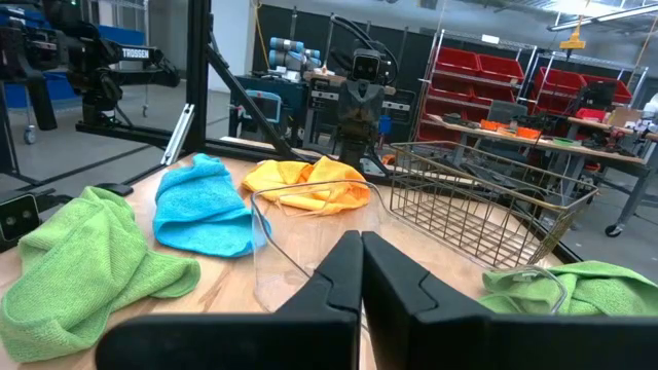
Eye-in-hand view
In this image, is the green cloth located at (x=93, y=267) less than 15 cm from the tips of the fingers? (yes/no) -> No.
